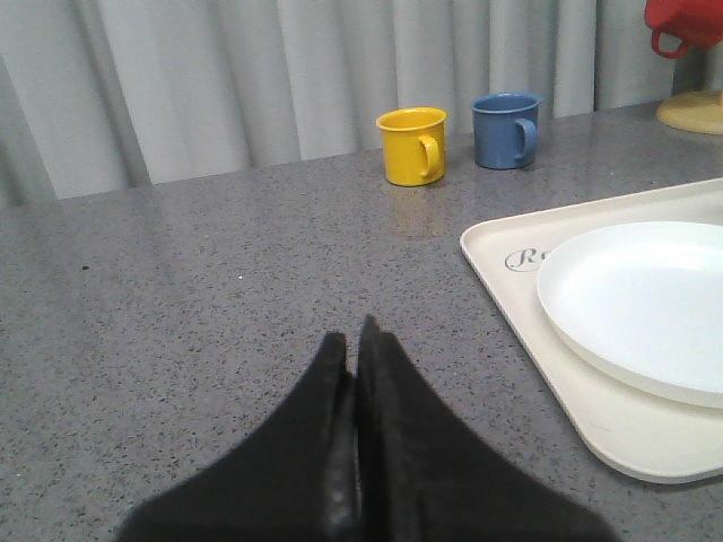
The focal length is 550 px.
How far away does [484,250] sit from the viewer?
1.525ft

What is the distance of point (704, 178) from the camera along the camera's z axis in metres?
0.532

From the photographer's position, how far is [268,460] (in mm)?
70

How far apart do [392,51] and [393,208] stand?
0.788 feet

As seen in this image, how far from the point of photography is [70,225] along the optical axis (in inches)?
25.22

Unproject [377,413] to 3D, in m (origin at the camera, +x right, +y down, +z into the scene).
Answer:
(0.002, 0.026, 0.087)

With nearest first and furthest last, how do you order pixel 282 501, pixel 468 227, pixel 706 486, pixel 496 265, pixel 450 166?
pixel 282 501 → pixel 706 486 → pixel 496 265 → pixel 468 227 → pixel 450 166

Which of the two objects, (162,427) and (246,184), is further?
(246,184)

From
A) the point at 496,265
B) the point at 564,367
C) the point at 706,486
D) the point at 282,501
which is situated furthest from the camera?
the point at 496,265

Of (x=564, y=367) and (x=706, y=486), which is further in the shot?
(x=564, y=367)

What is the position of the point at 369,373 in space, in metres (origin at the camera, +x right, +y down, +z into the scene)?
(0.001, 0.024, 0.105)

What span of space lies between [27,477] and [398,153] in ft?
1.409

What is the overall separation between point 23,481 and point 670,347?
38.1 cm

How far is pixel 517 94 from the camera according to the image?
632 millimetres

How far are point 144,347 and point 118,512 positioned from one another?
142 mm

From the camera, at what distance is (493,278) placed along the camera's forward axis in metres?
0.427

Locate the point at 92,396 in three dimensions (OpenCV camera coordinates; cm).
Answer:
(-17.8, 10.0, 36.8)

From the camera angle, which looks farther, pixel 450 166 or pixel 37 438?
pixel 450 166

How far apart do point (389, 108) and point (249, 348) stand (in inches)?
17.22

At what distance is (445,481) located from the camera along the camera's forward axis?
6.5 cm

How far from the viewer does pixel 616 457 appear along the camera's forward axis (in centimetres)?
26.3

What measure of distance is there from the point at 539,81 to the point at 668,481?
23.31 inches

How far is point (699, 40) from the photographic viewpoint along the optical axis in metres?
0.604
